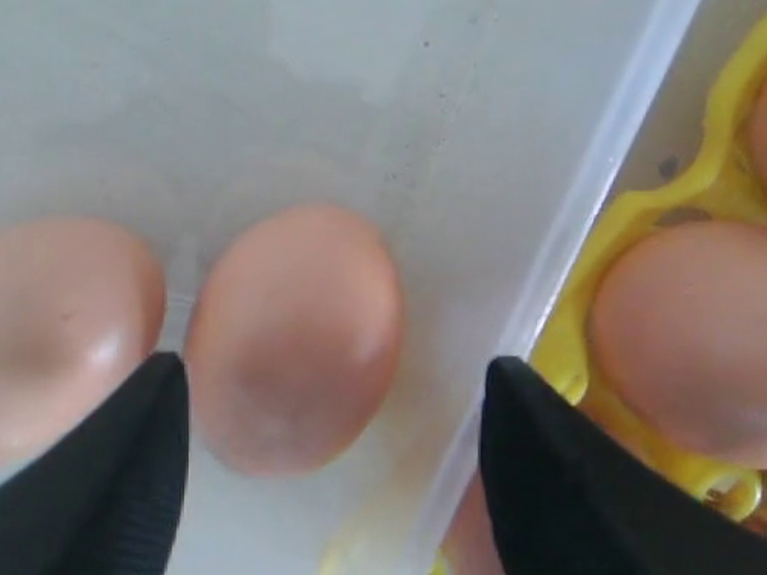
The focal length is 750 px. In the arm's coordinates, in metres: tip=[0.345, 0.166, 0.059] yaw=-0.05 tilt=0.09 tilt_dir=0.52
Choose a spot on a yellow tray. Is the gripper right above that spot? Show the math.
Yellow tray: pixel (725, 169)
Where the gripper would land: (338, 374)
Offset right in the picture: about 0.072 m
Offset up in the picture: about 0.034 m
Picture right, in the arm's axes = (cos(yaw), sin(yaw)) = (cos(-0.05), sin(-0.05)) = (0.999, -0.050)
Picture up, in the arm's axes = (-sin(yaw), cos(yaw)) = (0.050, 0.999)
Move = offset right * picture right + offset up * picture up = 0.072 * (0.999, -0.050) + 0.034 * (0.050, 0.999) = (0.074, 0.030) m
Target = tip + move = (0.345, 0.166) + (0.074, 0.030) = (0.419, 0.196) m
Length of the move = sqrt(0.074^2 + 0.030^2) = 0.080 m
Lined up (within 0.02 m)? 0.080 >= 0.02, so no
